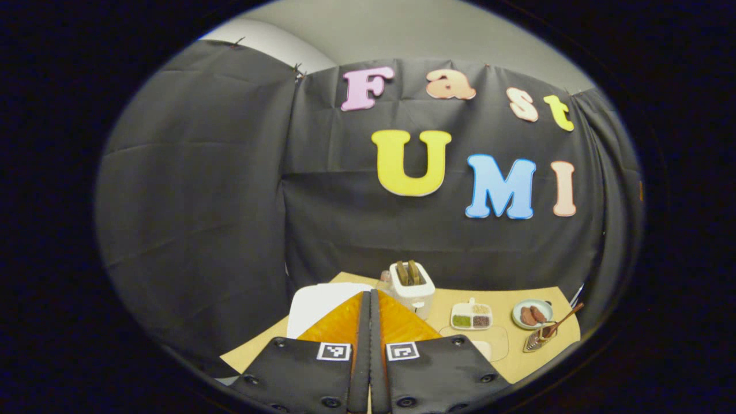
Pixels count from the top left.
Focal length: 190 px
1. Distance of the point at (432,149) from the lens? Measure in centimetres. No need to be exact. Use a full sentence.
The photo places the point at (432,149) at a depth of 75 cm.
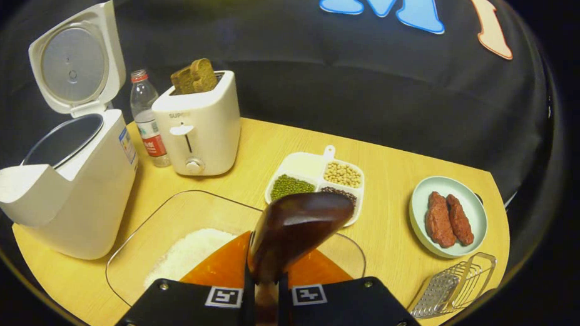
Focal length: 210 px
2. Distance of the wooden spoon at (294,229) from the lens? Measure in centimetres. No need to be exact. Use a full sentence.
The photo places the wooden spoon at (294,229) at a depth of 6 cm.
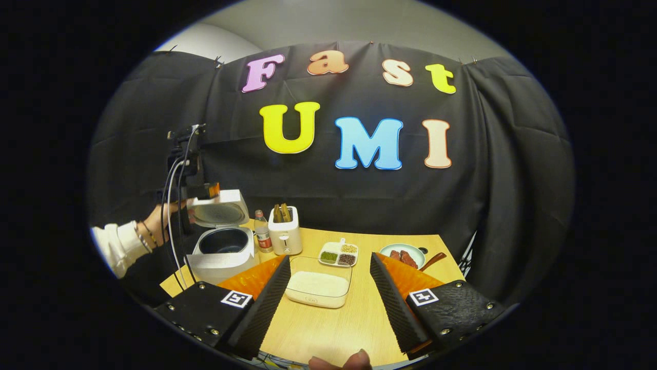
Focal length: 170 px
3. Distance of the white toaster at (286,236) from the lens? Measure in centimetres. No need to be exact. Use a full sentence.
The photo places the white toaster at (286,236) at a depth of 59 cm.
